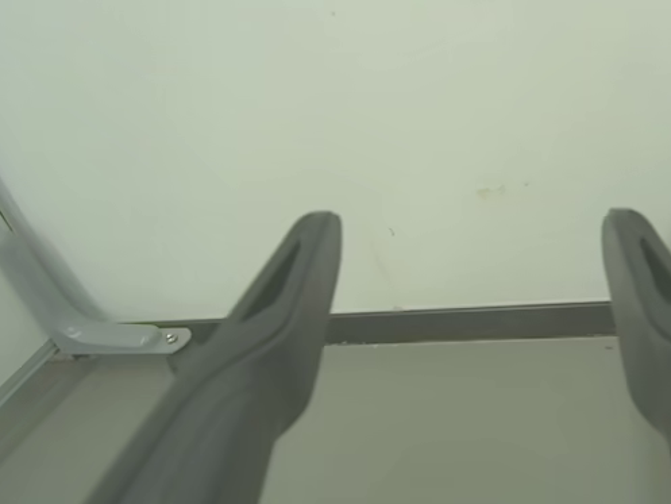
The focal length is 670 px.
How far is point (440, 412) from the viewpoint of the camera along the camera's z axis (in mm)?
750

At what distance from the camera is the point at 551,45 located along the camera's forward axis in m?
0.56

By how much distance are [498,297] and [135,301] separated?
513mm

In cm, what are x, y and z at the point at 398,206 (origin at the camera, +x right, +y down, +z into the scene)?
(7.0, -5.3, 73.6)

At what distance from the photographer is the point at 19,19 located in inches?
30.49

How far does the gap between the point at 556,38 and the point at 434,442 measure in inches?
17.37

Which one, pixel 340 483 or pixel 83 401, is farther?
pixel 83 401

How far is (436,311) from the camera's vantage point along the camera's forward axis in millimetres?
810

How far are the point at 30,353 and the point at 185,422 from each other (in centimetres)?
99.3

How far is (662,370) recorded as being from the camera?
78mm

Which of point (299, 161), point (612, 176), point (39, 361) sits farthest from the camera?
point (39, 361)

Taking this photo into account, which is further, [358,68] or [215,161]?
[215,161]

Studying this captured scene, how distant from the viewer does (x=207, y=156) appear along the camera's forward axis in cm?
79.3

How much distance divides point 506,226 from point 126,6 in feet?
1.48

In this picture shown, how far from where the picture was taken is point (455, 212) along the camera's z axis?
71.3 centimetres

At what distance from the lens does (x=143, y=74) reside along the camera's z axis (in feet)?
2.49

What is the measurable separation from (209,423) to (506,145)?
60.5 centimetres

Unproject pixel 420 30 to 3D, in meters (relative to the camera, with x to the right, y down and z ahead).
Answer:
(0.078, -0.210, 0.605)

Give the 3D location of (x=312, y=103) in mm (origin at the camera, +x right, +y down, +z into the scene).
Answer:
(-22, -156, 698)

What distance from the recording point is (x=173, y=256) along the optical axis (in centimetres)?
91.3

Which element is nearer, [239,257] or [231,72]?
[231,72]

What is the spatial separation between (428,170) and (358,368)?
0.29 m

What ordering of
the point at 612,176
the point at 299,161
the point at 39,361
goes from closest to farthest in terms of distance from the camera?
1. the point at 612,176
2. the point at 299,161
3. the point at 39,361
